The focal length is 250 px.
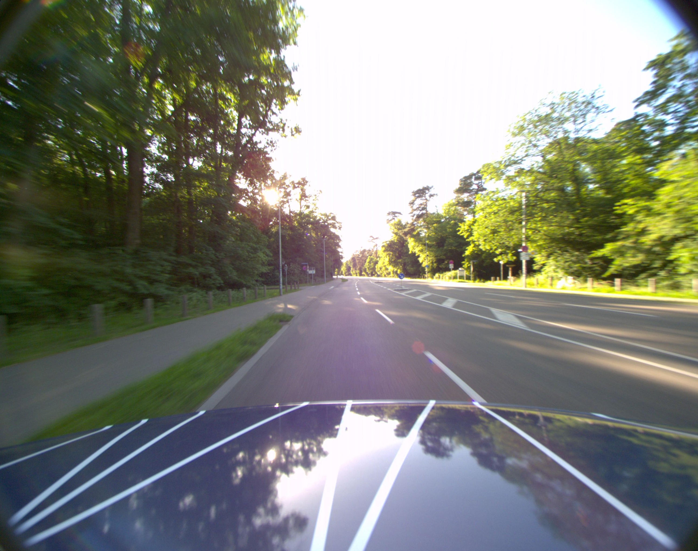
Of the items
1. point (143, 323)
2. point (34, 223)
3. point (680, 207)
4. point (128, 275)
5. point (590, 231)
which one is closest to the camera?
point (34, 223)

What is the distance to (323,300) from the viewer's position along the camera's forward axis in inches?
639

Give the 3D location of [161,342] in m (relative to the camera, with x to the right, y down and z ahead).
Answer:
(-4.95, 1.68, 6.43)

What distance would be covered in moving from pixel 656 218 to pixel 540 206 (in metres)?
8.12

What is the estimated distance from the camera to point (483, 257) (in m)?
36.3

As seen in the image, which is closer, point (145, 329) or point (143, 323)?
point (145, 329)

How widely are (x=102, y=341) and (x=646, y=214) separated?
87.3ft

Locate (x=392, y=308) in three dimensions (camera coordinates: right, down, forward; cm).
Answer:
(210, 150, 1222)

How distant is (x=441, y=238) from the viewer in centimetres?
5120

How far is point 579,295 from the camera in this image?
51.9ft

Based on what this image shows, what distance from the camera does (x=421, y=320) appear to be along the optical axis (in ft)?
28.9

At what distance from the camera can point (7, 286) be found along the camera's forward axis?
5.60m

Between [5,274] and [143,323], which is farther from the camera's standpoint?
[143,323]

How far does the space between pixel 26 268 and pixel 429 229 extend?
5441 centimetres

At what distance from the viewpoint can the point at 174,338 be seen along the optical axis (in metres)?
6.81

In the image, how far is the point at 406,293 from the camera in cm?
2136

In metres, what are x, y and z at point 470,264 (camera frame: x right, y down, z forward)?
(19.06, -2.21, 38.94)

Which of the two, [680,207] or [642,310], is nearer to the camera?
[642,310]

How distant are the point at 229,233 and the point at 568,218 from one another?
27.7 metres

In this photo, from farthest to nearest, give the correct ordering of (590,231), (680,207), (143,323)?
(590,231) → (680,207) → (143,323)

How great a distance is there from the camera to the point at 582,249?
2049cm

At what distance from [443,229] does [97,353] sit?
51.4 metres

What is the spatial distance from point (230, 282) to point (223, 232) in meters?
3.47
